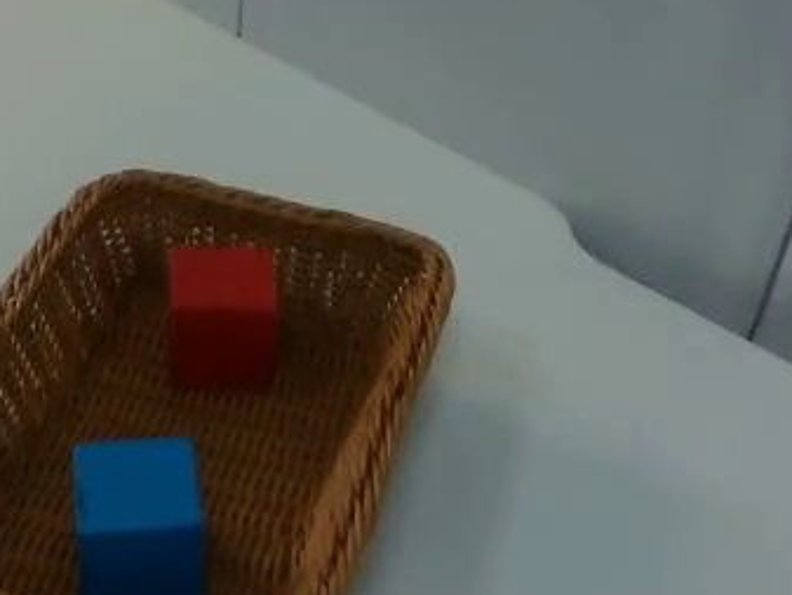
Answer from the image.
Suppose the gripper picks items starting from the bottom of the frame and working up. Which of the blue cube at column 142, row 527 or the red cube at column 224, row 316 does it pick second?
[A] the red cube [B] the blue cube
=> A
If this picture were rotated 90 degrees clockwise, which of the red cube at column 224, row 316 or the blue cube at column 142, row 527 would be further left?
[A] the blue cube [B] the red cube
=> A
